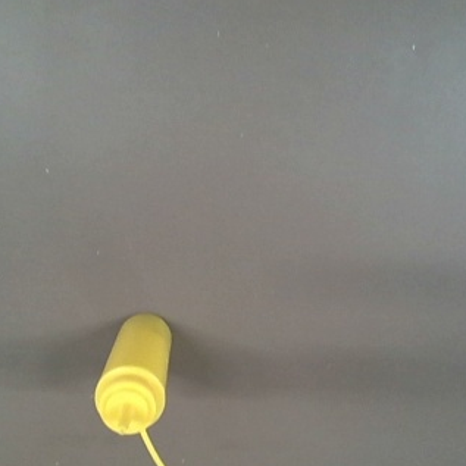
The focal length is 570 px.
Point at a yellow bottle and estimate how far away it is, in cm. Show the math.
Location: (133, 384)
Edges: (99, 410), (163, 404)
Apparent size = √((163 - 99)² + (410 - 404)²) = 64 px
True size ≈ 4.3 cm
Distance = focal length · true size / apparent size = 570 · 4.3 / 64 = 38.3 cm
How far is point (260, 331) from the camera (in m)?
0.52
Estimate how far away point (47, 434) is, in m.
0.54
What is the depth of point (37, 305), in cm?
50.6
